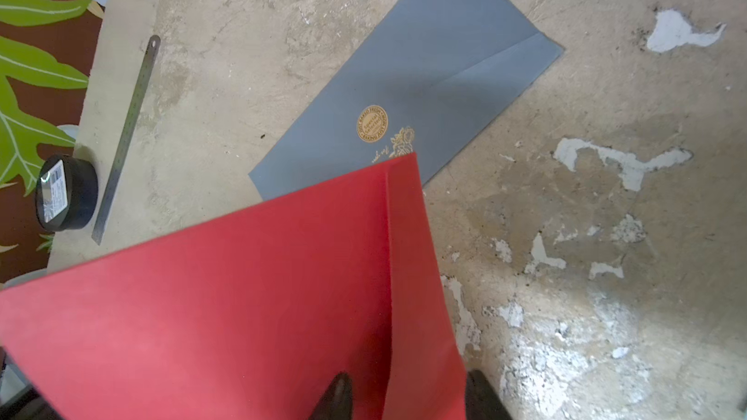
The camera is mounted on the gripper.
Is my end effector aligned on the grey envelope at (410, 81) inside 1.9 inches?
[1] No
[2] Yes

[1]

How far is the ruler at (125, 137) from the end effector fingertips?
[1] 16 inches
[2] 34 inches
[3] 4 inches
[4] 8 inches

[1]

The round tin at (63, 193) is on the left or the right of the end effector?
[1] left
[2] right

[1]

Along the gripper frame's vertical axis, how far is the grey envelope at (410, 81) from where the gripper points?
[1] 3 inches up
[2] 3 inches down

[1]

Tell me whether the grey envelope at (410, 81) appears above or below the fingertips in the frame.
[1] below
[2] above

[2]

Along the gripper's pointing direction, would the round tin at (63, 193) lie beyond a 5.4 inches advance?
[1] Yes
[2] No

[1]

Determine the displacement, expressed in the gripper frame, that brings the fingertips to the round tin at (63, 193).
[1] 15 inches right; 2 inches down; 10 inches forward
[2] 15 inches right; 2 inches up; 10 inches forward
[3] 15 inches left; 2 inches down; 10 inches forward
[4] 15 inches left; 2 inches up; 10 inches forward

[3]

